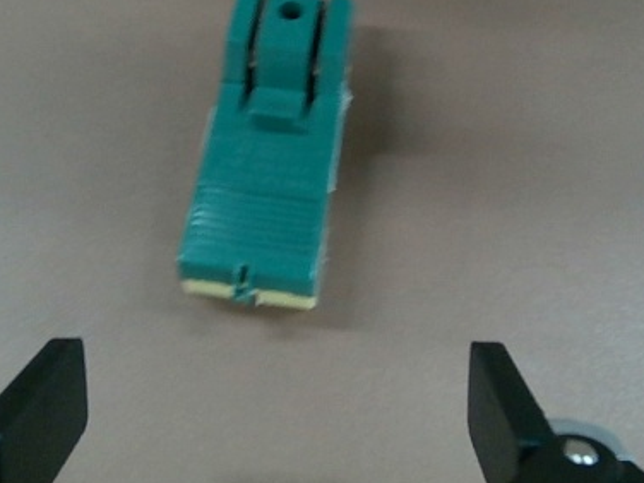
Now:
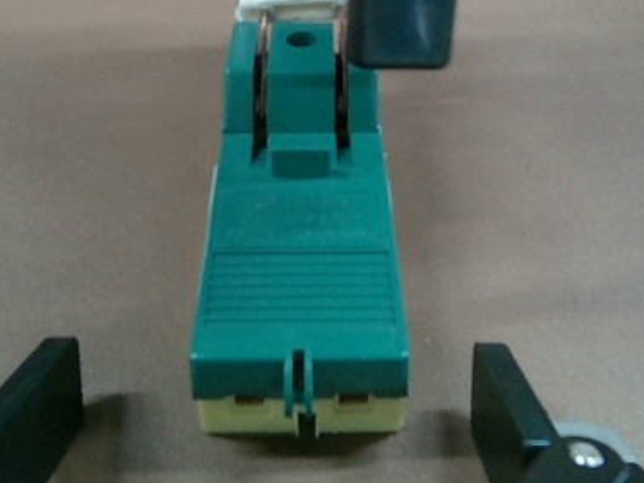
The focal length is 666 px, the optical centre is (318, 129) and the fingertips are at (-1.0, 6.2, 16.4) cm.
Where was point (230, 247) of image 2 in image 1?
[212, 184]
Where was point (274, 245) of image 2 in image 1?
[243, 186]
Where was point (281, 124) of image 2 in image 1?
[266, 78]
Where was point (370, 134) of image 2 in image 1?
[331, 97]
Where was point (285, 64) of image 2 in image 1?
[272, 36]
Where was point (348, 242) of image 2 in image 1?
[294, 189]
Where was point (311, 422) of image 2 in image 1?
[253, 299]
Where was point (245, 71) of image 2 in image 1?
[243, 35]
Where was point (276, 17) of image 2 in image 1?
out of view
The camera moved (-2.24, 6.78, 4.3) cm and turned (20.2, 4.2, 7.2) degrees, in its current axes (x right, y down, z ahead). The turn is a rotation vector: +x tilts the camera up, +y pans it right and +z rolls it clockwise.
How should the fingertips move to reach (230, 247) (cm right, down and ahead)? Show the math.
In image 1: (212, 184)
Lens distortion: small
With the camera's turn undone = (212, 184) rotated by (-20.2, -4.2, -7.2) degrees = (172, 459)
Parallax in y = 459 − 247 = 212 px
Pixels from centre = 459 − 129 = 330 px
Depth = (focal length × move down − pixels from centre × move ahead) ÷ parallax = (666 × 6.78 − 330 × 4.3) ÷ 212 = (4515.48 − 1419) ÷ 212 = 3096.48 ÷ 212 = 14.6 cm
Right of the camera = (x − centre x) × depth ÷ focal length = (230 − 318) × 14.6 ÷ 666 = -1.9 cm
Down from the camera = (y − centre y) × depth ÷ focal length = (247 − 129) × 14.6 ÷ 666 = 2.6 cm
From the fingertips = (right, down, depth) − fingertips = (-1.9, 2.6, 14.6) − (-1.0, 6.2, 16.4) = (-0.9, -3.6, -1.8) cm
Between the fingers? no
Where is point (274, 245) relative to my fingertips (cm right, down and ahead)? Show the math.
In image 1: (243, 186)
Lens distortion: small
With the camera's turn undone = (243, 186) rotated by (-20.2, -4.2, -7.2) degrees = (207, 456)
Parallax in y = 456 − 245 = 211 px
Pixels from centre = 456 − 129 = 327 px
Depth = (focal length × move down − pixels from centre × move ahead) ÷ parallax = (666 × 6.78 − 327 × 4.3) ÷ 211 = (4515.48 − 1406.1) ÷ 211 = 3109.38 ÷ 211 = 14.7 cm
Right of the camera = (x − centre x) × depth ÷ focal length = (274 − 318) × 14.7 ÷ 666 = -1.0 cm
Down from the camera = (y − centre y) × depth ÷ focal length = (245 − 129) × 14.7 ÷ 666 = 2.6 cm
From the fingertips = (right, down, depth) − fingertips = (-1.0, 2.6, 14.7) − (-1.0, 6.2, 16.4) = (0.0, -3.6, -1.7) cm
Between the fingers? no
